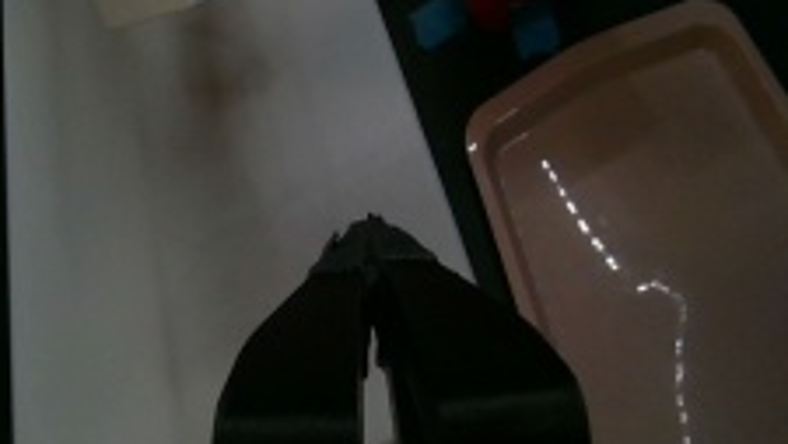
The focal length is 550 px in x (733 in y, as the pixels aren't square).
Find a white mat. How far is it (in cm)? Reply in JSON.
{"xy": [190, 260], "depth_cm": 31.3}
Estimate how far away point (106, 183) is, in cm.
34.8
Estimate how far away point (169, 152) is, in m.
0.341
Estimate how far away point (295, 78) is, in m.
0.331
